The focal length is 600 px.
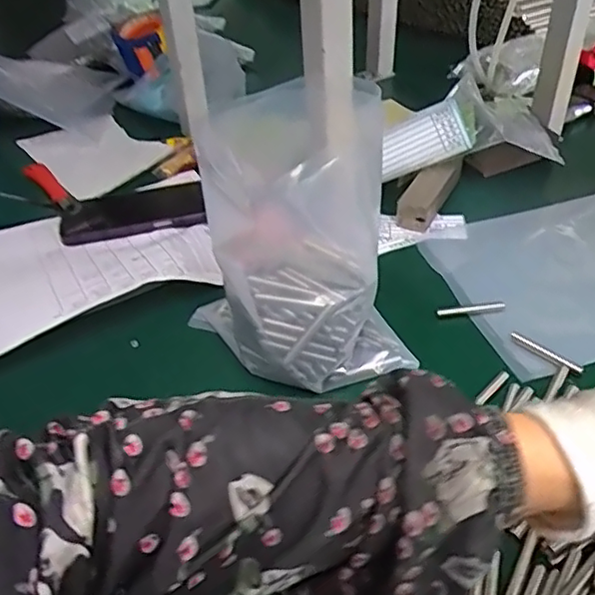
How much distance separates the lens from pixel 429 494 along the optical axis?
0.226m

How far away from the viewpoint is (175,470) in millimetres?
225

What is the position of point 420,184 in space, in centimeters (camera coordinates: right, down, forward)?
(12.7, -11.7, 61.6)

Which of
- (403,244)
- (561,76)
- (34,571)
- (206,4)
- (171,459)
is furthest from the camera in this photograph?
(206,4)

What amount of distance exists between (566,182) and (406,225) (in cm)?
21.3

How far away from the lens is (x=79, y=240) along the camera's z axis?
609 mm

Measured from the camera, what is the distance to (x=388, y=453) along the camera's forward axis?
23.1cm

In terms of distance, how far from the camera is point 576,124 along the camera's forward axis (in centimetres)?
78.8

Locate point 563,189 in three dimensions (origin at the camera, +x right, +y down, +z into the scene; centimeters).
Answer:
(29.6, -12.0, 66.3)

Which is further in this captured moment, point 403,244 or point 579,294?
point 403,244

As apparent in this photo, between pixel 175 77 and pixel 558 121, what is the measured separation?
48.0 cm

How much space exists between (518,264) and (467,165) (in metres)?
0.167

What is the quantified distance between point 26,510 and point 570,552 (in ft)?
0.941

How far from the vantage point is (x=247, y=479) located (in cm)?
22.9

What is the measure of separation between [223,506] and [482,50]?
0.818 metres

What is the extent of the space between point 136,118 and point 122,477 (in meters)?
0.676

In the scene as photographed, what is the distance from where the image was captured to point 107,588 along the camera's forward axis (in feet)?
0.749

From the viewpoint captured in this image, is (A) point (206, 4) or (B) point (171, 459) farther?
(A) point (206, 4)

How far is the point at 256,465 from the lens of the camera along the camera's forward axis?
0.757ft

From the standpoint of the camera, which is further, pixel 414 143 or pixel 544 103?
pixel 544 103

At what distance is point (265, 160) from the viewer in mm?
422

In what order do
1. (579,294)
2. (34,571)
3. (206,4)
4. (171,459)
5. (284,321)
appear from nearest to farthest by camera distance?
(34,571), (171,459), (284,321), (579,294), (206,4)

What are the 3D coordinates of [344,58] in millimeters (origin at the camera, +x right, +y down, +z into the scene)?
(38, -193, 479)
